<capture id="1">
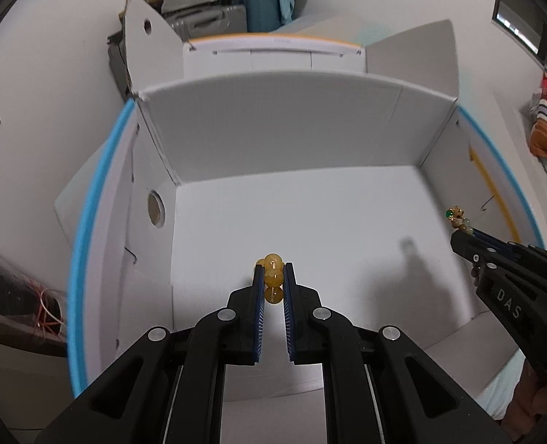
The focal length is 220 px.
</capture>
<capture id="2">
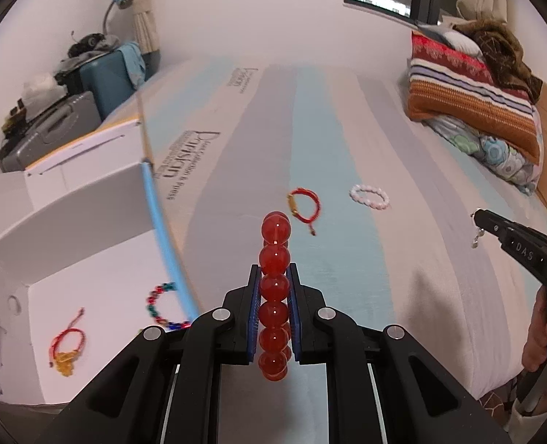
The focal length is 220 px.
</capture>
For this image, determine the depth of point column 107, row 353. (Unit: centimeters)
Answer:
18.7
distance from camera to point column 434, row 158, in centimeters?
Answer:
55.2
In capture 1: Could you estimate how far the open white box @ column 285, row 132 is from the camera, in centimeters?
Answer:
20.2
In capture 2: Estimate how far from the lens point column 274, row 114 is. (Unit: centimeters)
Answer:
61.4
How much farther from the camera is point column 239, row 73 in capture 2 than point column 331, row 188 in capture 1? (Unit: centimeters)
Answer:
59.0
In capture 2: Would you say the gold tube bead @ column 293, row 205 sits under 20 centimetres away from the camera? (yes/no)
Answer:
no
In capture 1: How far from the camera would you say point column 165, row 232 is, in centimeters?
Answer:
19.3
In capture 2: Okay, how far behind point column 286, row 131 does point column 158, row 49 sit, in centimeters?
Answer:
28.0
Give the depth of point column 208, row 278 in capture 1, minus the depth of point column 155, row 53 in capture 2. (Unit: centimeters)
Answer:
-66.8
